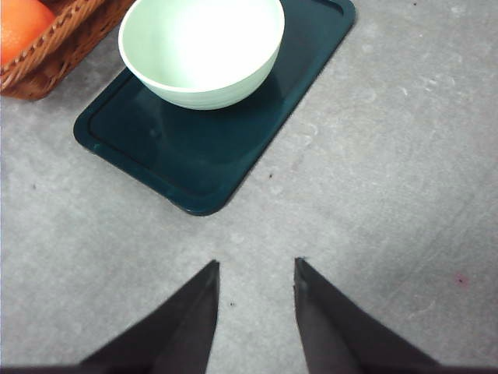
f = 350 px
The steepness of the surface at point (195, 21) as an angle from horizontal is 60 degrees.
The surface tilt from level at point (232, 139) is 2 degrees.
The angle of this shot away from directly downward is 24 degrees.
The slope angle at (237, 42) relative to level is 40 degrees.
